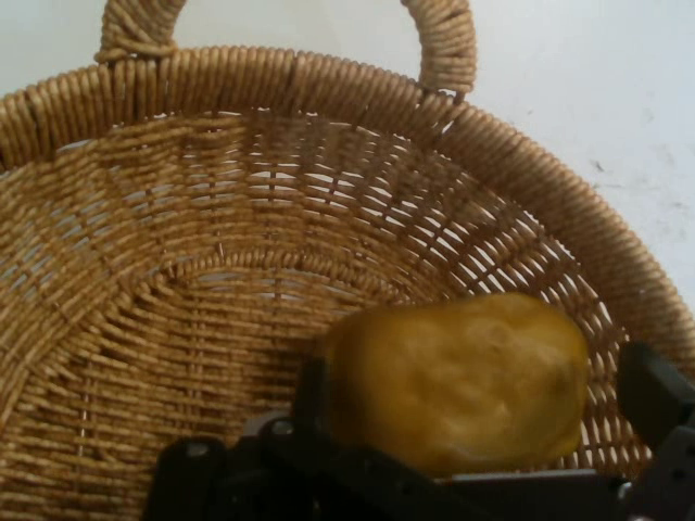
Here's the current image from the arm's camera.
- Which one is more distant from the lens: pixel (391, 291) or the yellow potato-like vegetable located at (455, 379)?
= pixel (391, 291)
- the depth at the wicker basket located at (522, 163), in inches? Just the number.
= 8.2
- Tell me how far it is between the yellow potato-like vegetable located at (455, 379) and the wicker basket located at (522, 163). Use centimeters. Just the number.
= 7.1
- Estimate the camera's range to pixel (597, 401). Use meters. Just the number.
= 0.221
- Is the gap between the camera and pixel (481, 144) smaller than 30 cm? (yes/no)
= Yes.
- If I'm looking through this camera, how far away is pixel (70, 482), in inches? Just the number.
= 8.4
